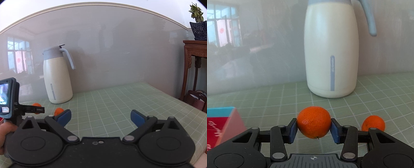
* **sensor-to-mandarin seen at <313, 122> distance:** 0.116 m
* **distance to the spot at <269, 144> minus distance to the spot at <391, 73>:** -0.207 m
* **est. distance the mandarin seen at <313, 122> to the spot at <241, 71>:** 0.343 m
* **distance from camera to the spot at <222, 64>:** 0.334 m
